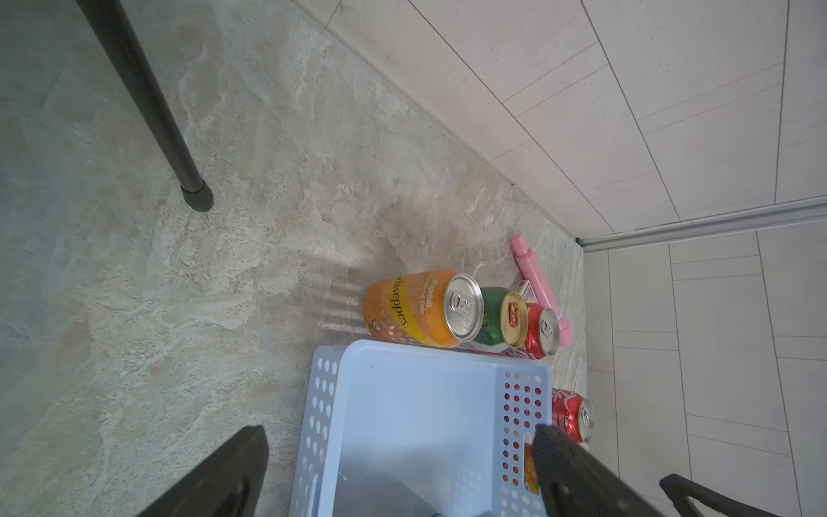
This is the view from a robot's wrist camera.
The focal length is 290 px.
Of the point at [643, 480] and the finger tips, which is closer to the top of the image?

The finger tips.

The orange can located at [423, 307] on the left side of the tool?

nope

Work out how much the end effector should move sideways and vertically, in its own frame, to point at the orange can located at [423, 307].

1.8 cm right, then 4.3 cm down.

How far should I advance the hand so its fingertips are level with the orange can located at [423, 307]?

About 13.5 cm.

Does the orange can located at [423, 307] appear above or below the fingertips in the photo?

Above.

